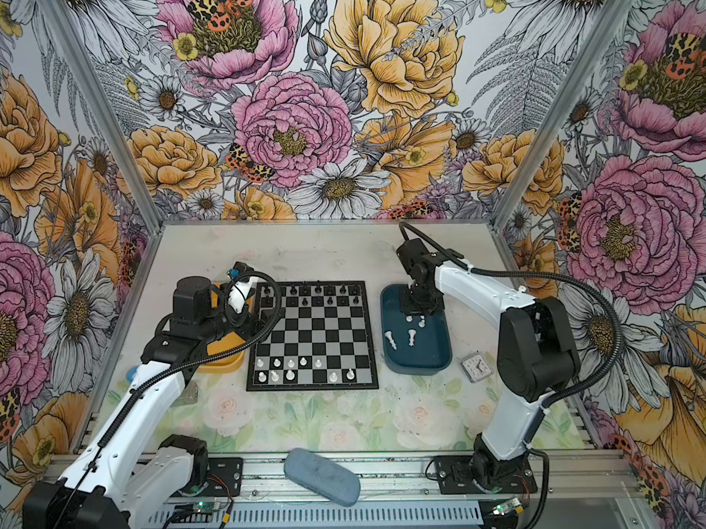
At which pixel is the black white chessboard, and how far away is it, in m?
(322, 341), 0.936 m
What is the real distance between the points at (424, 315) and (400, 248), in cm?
17.6
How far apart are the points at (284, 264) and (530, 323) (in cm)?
74.8
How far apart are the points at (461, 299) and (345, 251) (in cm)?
55.5
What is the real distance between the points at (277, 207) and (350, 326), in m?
0.496
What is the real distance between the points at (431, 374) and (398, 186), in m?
0.589
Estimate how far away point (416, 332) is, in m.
0.954
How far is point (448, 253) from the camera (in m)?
0.708
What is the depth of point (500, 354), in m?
0.537
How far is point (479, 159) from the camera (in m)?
1.095
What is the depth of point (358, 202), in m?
1.221
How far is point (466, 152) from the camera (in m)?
1.072
